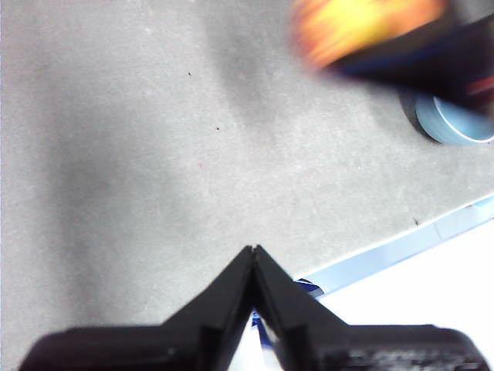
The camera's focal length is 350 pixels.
Question: Which way is the blue bowl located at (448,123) from the fingertips, left or right, and how far, in cm? A rough figure will do.
Answer: 24 to the right

Question: How far in front of the end effector tip, along its axis, is the blue bowl, in cm? A rough figure will do. Leave out the unit.
Answer: 34

